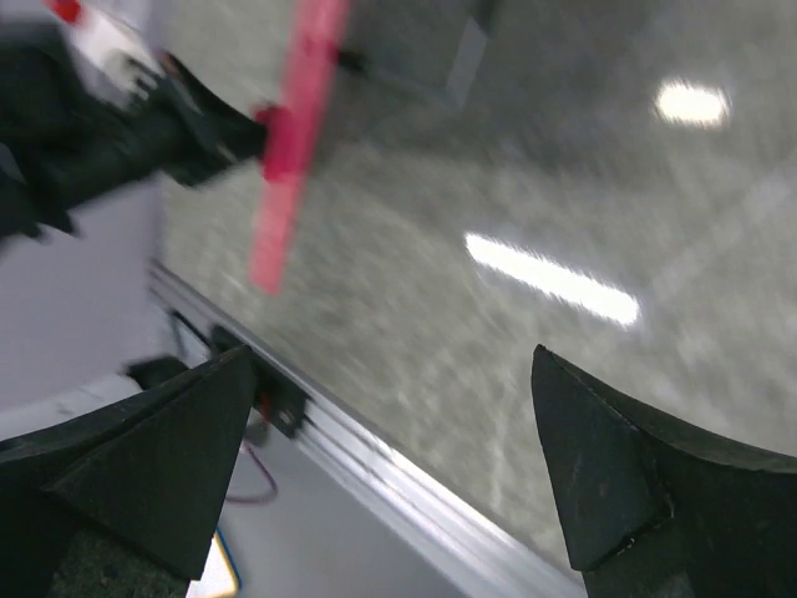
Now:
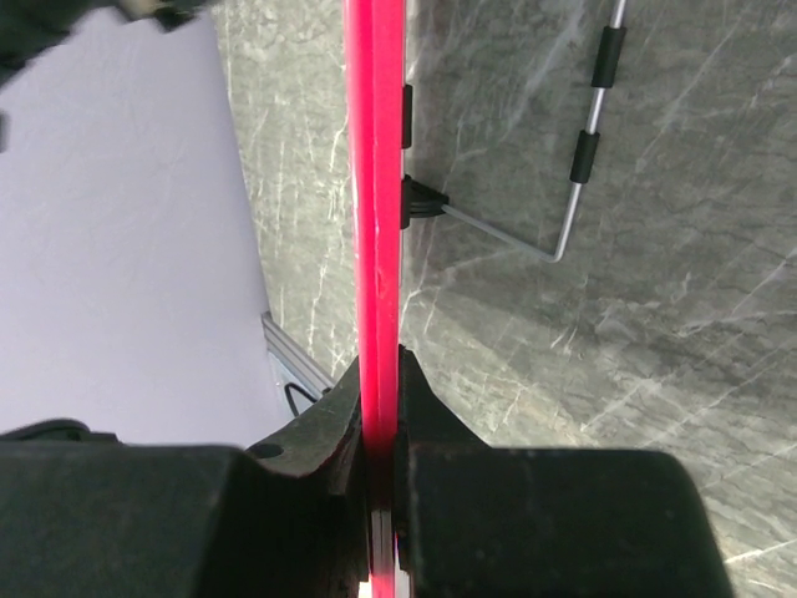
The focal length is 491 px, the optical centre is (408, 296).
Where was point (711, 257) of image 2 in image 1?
[582, 60]
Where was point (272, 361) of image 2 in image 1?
[150, 315]
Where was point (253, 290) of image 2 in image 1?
[144, 229]
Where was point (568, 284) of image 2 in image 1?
[472, 118]
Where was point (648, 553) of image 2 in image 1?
on the gripper
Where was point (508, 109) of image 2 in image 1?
out of view
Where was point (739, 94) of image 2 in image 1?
out of view
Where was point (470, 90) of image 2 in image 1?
out of view
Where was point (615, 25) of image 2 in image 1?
out of view
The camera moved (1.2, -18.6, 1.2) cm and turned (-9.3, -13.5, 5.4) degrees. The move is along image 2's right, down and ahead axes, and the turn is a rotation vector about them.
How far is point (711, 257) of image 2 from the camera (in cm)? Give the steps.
Match in image 1: (582, 60)
Lens distortion: small
Corrected for the turn = (582, 60) rotated by (9.3, 13.5, -5.4) degrees = (722, -113)
Disparity in y = -113 - 257 = -370 px
Pixels from centre = -113 - 296 = -409 px
Depth = (focal length * move down - pixels from centre * move ahead) / disparity = (491 * (-18.6) - (-409) * 1.2) / (-370) = (-9132.6 - (-490.8)) / (-370) = -8641.8 / (-370) = 23.4 cm
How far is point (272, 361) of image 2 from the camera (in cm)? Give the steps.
Match in image 1: (150, 315)
Lens distortion: small
Corrected for the turn = (150, 315) rotated by (9.3, 13.5, -5.4) degrees = (282, 254)
Disparity in y = 254 - 361 = -107 px
Pixels from centre = 254 - 296 = -42 px
Depth = (focal length * move down - pixels from centre * move ahead) / disparity = (491 * (-18.6) - (-42) * 1.2) / (-107) = (-9132.6 - (-50.4)) / (-107) = -9082.2 / (-107) = 84.9 cm
